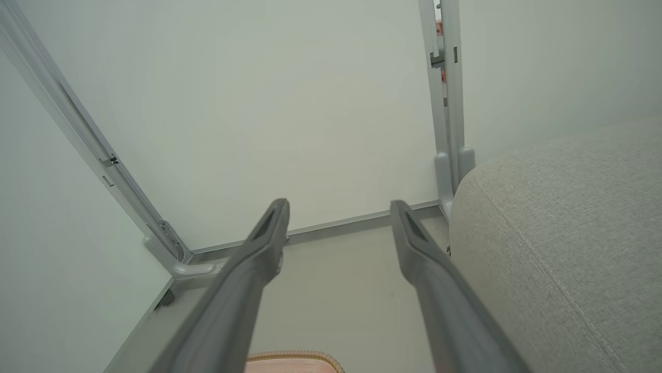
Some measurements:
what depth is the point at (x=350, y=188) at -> It's roughly 762 mm from the lens.
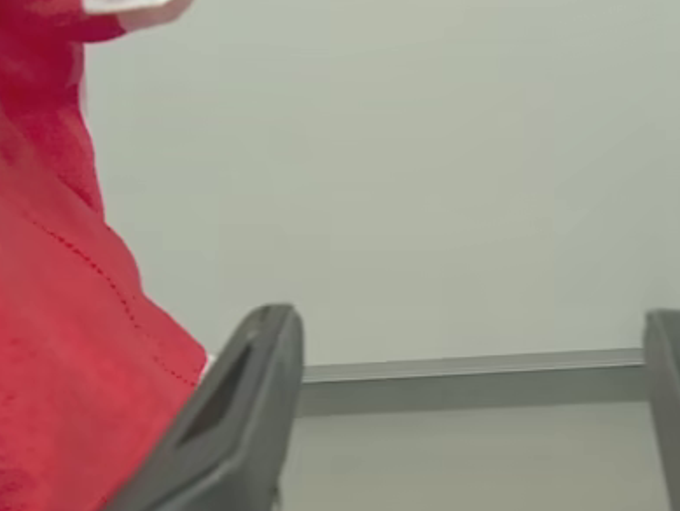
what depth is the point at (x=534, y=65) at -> It's roughly 649 mm from the lens.
